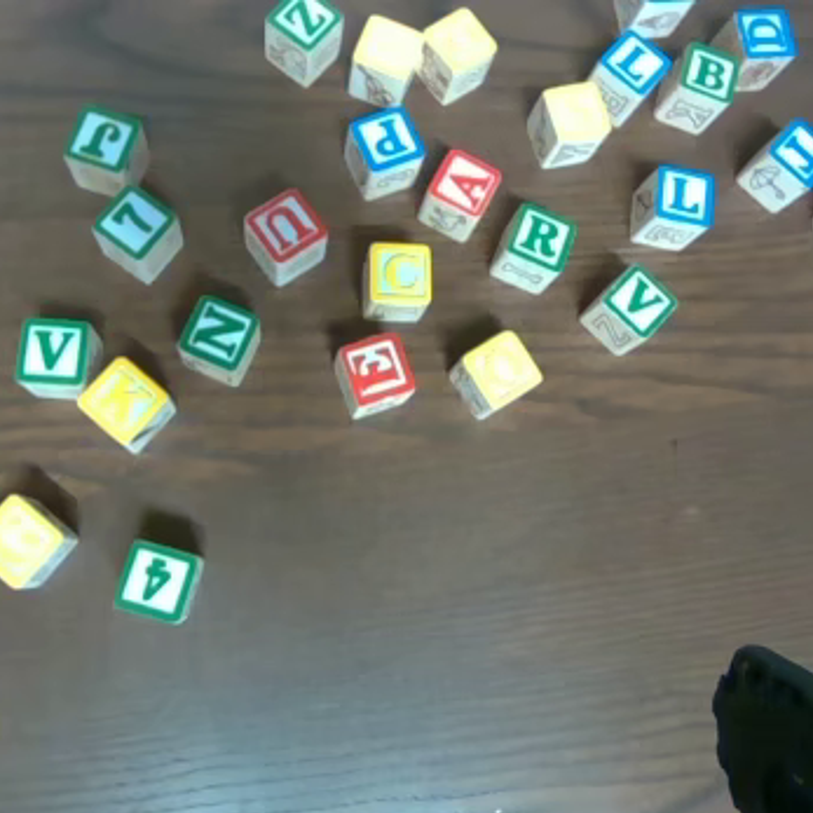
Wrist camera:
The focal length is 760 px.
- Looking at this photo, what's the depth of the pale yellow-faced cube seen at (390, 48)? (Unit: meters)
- Approximately 0.388 m.
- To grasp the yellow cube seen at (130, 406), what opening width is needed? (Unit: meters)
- Approximately 0.035 m.
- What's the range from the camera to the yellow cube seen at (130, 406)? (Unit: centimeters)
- Approximately 34.1 cm.
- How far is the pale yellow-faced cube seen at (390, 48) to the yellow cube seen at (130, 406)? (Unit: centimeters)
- Approximately 22.5 cm.
